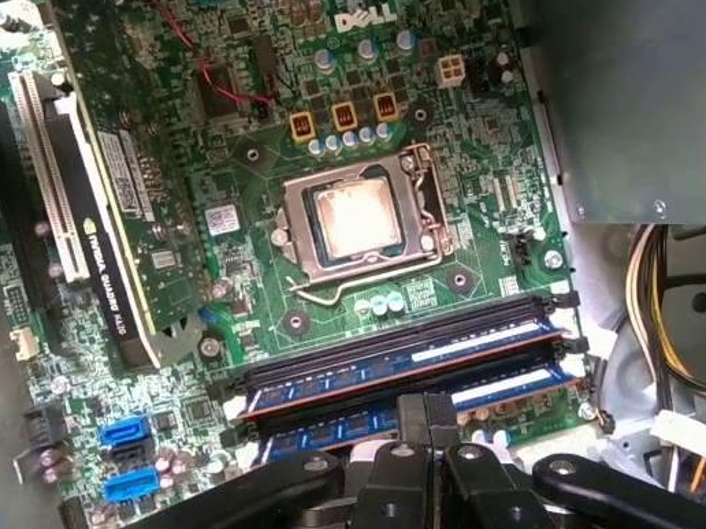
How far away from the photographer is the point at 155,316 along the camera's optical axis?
0.567 feet

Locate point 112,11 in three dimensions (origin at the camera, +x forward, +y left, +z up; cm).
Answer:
(20.7, 9.2, 9.7)

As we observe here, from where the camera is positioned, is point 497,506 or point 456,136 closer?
point 497,506

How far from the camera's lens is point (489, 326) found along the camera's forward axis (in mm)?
237

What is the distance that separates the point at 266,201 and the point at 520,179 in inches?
4.46

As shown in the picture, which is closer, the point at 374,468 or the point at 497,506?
the point at 497,506

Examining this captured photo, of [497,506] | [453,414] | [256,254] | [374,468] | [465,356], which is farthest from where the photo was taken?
[256,254]

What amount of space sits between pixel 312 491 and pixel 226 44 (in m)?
0.193

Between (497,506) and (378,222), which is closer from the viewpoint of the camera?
(497,506)

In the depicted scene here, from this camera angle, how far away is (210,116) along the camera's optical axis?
23.4cm

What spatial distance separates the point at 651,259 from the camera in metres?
0.232

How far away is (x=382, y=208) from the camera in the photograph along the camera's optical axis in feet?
0.766

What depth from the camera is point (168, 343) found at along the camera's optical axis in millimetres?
186

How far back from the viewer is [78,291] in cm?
23.8

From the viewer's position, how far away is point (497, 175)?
23.7 centimetres

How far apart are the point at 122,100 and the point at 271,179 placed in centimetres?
6.8

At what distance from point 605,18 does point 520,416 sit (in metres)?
0.169

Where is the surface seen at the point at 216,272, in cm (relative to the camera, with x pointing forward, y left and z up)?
(24.0, 5.9, -0.3)

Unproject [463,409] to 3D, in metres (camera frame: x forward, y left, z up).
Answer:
(0.217, -0.044, -0.058)

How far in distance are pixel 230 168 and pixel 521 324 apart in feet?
0.473

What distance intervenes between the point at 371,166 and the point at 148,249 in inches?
3.89

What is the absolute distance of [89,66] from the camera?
17.3 centimetres

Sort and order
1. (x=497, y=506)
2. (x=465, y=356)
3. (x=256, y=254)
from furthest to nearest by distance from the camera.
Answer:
1. (x=256, y=254)
2. (x=465, y=356)
3. (x=497, y=506)
